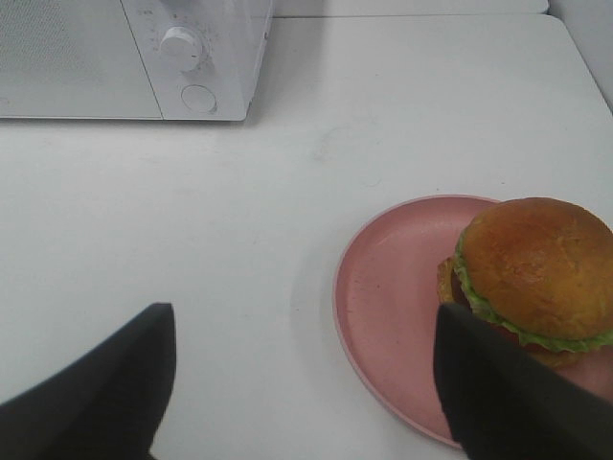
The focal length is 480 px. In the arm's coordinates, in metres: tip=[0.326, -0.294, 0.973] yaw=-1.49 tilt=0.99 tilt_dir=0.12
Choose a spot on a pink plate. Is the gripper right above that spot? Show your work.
Pink plate: pixel (394, 287)
Spot straight below the gripper: below the picture
Offset right in the picture ~ 0.064 m
Offset up in the picture ~ 0.133 m
Picture right, in the arm's axes = (cos(yaw), sin(yaw)) = (cos(-1.49), sin(-1.49)) = (0.081, -0.997)
Picture up, in the arm's axes = (-sin(yaw), cos(yaw)) = (0.997, 0.081)
Move = offset right * picture right + offset up * picture up = 0.064 * (0.081, -0.997) + 0.133 * (0.997, 0.081) = (0.138, -0.053) m
Goal = tip + move = (0.326, -0.294) + (0.138, -0.053) = (0.464, -0.347) m
Length of the move = sqrt(0.138**2 + (-0.053)**2) = 0.148 m
Lined up (within 0.02 m)? 0.148 >= 0.02, so no
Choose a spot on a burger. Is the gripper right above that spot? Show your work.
Burger: pixel (537, 258)
Spot straight below the gripper: below the picture
Offset right in the picture ~ 0.131 m
Offset up in the picture ~ 0.097 m
Picture right, in the arm's axes = (cos(yaw), sin(yaw)) = (cos(-1.49), sin(-1.49)) = (0.081, -0.997)
Picture up, in the arm's axes = (-sin(yaw), cos(yaw)) = (0.997, 0.081)
Move = offset right * picture right + offset up * picture up = 0.131 * (0.081, -0.997) + 0.097 * (0.997, 0.081) = (0.107, -0.123) m
Goal = tip + move = (0.326, -0.294) + (0.107, -0.123) = (0.433, -0.417) m
Length of the move = sqrt(0.107**2 + (-0.123)**2) = 0.163 m
Lined up (within 0.02 m)? 0.163 >= 0.02, so no
